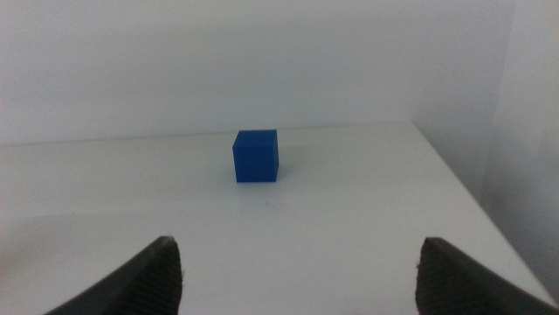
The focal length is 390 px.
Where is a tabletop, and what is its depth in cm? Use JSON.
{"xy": [349, 219], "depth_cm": 41.4}
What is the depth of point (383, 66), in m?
0.61
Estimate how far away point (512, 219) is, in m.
0.62
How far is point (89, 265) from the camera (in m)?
0.38
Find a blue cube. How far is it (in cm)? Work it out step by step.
Position in the image: (255, 156)
Edges: (255, 130), (255, 182)
Span in pixels = 182 − 130 = 52 px
Real span ≈ 6.7 cm
Distance = focal length × real span ÷ span in pixels = 390 × 6.7 ÷ 52 = 50.2 cm
